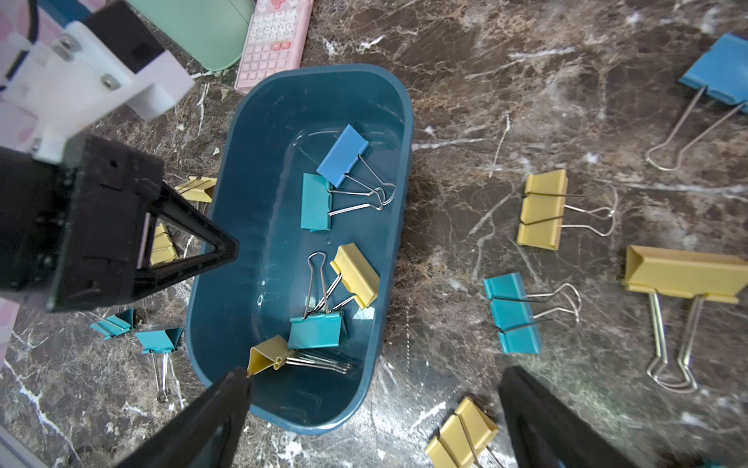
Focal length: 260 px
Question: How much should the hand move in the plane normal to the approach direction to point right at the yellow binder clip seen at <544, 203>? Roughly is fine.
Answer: Move 5 inches to the right and 1 inch up.

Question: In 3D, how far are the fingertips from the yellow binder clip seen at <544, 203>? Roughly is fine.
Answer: Close to 7 inches.

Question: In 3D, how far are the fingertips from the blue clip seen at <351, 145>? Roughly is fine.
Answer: Close to 8 inches.

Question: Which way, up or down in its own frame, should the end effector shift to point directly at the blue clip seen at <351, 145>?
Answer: In the gripper frame, pointing straight at the blue clip seen at <351, 145> requires the gripper to move up.

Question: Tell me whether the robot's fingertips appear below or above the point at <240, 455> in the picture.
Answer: The robot's fingertips appear above the point at <240, 455> in the picture.

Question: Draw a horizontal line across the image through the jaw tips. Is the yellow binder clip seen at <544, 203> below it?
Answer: No.

